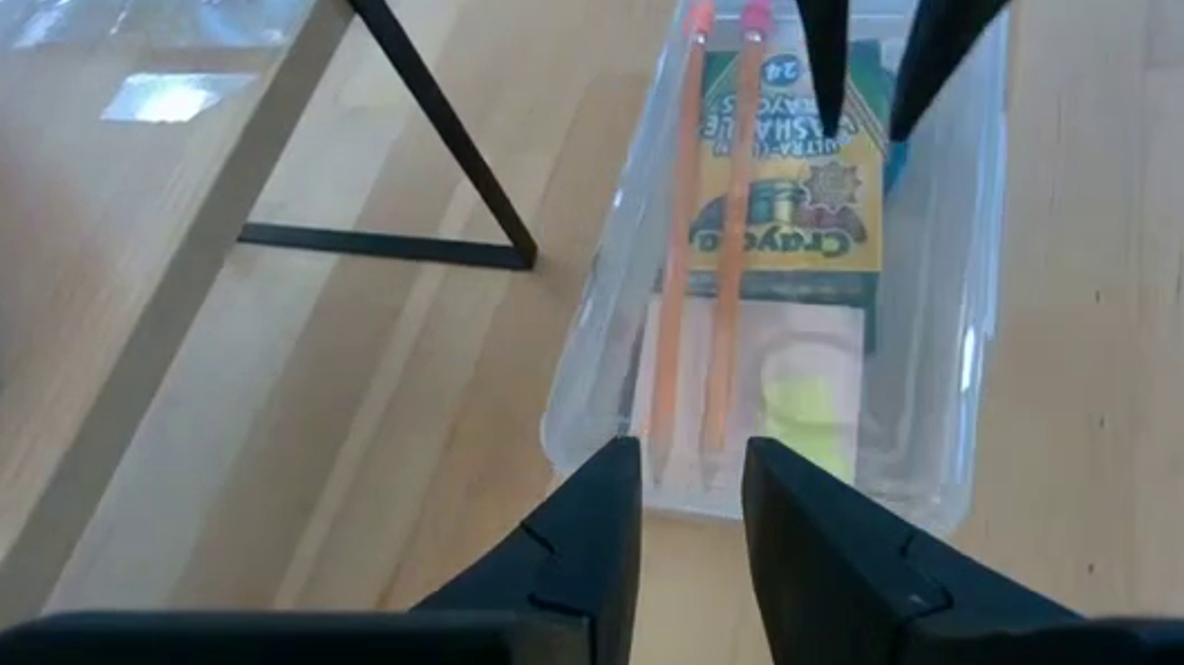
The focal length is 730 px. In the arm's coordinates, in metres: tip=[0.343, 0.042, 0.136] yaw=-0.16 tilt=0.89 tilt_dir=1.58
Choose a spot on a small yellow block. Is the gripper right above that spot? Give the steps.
Small yellow block: pixel (804, 408)
Going straight down, the gripper lands at: (752, 633)
Offset right in the image ≈ 0.025 m
Offset up in the image ≈ 0.068 m
Image right, in the arm's axes = (cos(yaw), sin(yaw)) = (cos(-0.16), sin(-0.16)) = (0.987, -0.159)
Image up, in the arm's axes = (-sin(yaw), cos(yaw)) = (0.159, 0.987)
Move = offset right × image right + offset up × image up = 0.025 × (0.987, -0.159) + 0.068 × (0.159, 0.987) = (0.035, 0.063) m
Goal = tip + move = (0.343, 0.042) + (0.035, 0.063) = (0.378, 0.105) m
Distance to move = √(0.035² + 0.063²) = 0.072 m
Lined up (within 0.02 m)? 0.072 ≥ 0.02, so no
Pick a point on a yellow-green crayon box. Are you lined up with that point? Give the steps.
Yellow-green crayon box: pixel (797, 160)
Going straight down, the gripper lands at: (752, 633)
Offset right in the image ≈ 0.033 m
Offset up in the image ≈ 0.155 m
Image right, in the arm's axes = (cos(yaw), sin(yaw)) = (cos(-0.16), sin(-0.16)) = (0.987, -0.159)
Image up, in the arm's axes = (-sin(yaw), cos(yaw)) = (0.159, 0.987)
Move = offset right × image right + offset up × image up = 0.033 × (0.987, -0.159) + 0.155 × (0.159, 0.987) = (0.057, 0.148) m
Goal = tip + move = (0.343, 0.042) + (0.057, 0.148) = (0.400, 0.190) m
Distance to move = √(0.057² + 0.148²) = 0.159 m
Lined up (within 0.02 m)? 0.159 ≥ 0.02, so no
